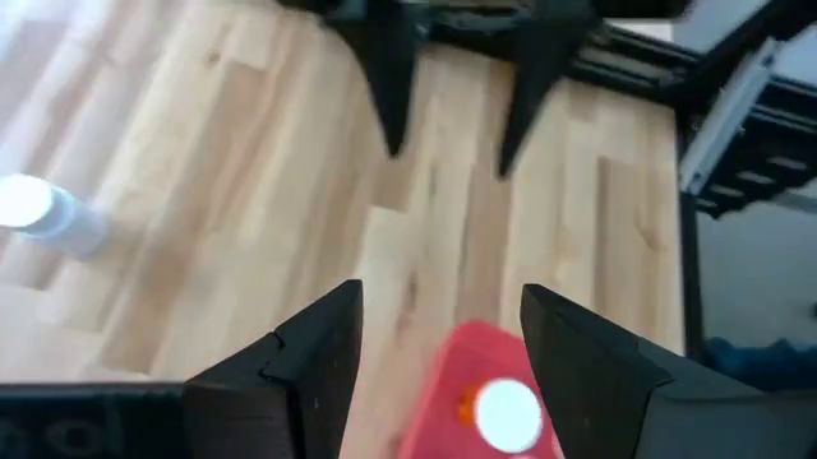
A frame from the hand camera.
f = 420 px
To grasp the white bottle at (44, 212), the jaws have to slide left.
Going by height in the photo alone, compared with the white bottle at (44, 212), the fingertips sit lower.
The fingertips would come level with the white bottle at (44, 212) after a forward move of 15 cm.
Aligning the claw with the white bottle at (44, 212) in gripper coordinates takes 25 cm left and 2 cm down.
